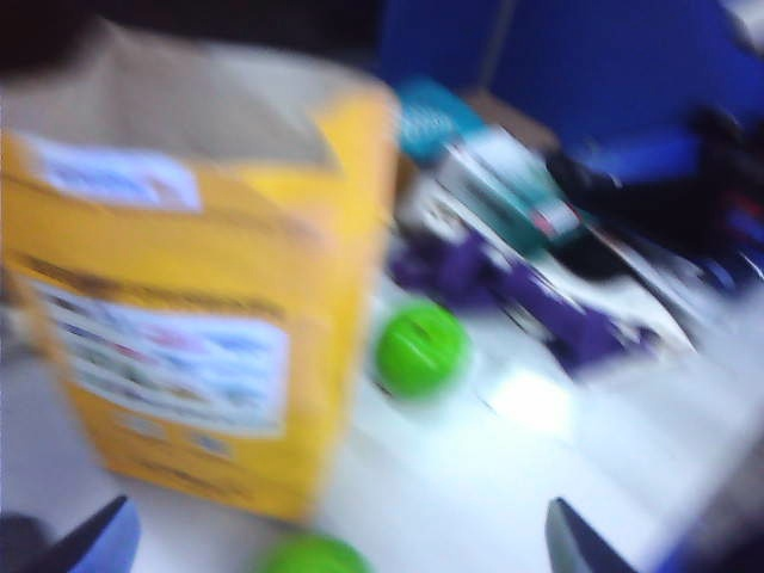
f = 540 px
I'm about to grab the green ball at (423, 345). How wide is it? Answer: I'd estimate 8.2 centimeters.
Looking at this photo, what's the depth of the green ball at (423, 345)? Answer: It's about 42.7 centimeters away.
